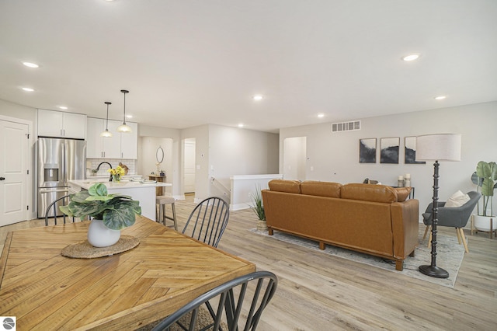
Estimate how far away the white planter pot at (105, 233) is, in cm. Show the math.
Opposite edges: (87, 233), (120, 233)
Physical size ≈ 18.1 cm
Size in the image = 120 − 87 = 33 px
Focal length ≈ 240 px
Depth = focal length × physical size / size in the image = 240 × 18.1 / 33 = 131.6 cm
